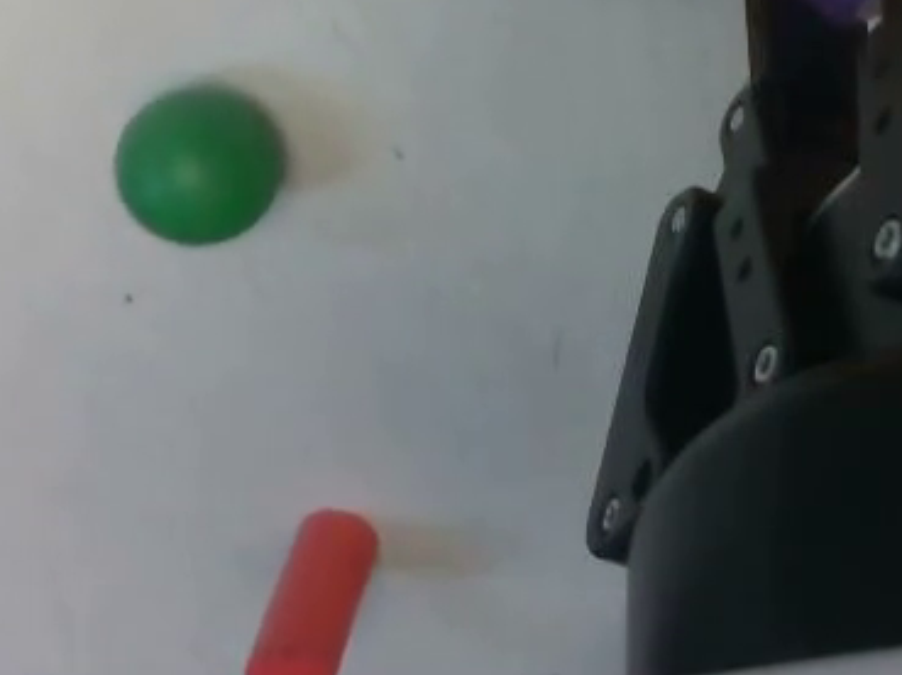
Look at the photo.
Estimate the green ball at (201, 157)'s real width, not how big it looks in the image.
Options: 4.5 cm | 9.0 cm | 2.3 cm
4.5 cm
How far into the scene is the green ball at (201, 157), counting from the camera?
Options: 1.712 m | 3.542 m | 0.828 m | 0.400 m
0.400 m
